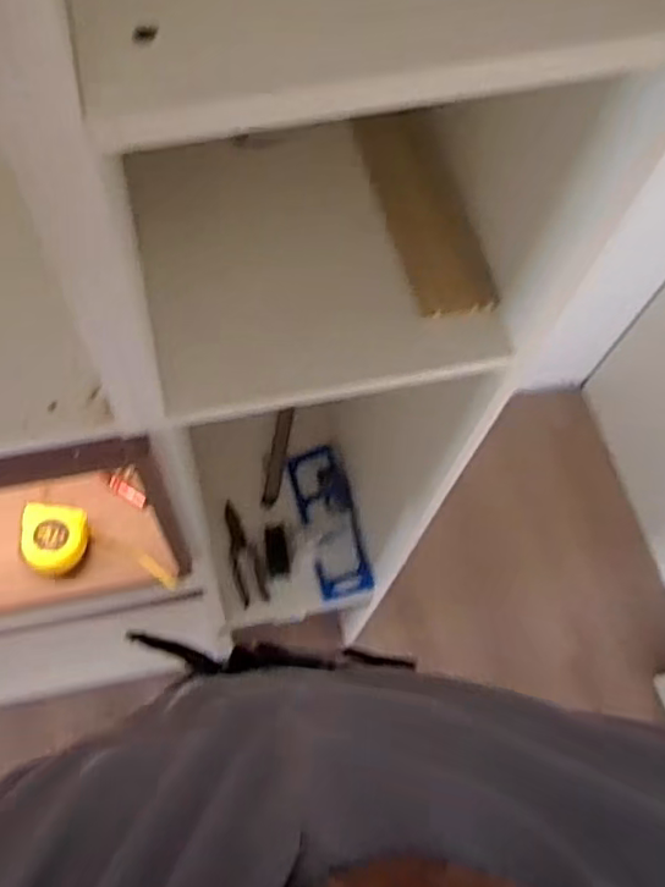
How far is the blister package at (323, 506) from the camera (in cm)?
137.7
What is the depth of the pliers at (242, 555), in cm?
137.6
